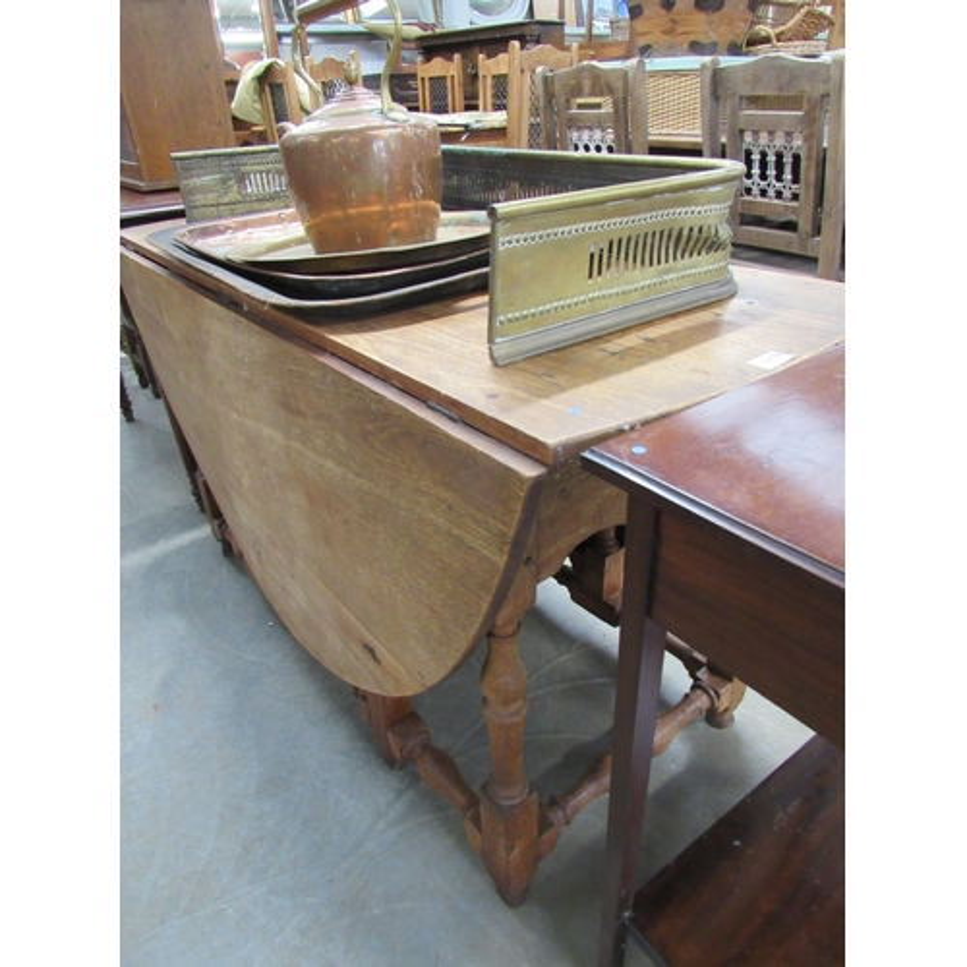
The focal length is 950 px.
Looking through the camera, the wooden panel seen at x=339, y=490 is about 162 centimeters away.
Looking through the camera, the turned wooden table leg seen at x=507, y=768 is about 172 centimeters away.
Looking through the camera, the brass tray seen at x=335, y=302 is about 157 centimeters away.
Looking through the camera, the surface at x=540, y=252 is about 136 centimeters away.
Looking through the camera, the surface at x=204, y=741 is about 229 centimeters away.
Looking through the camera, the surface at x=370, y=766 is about 218 centimeters away.
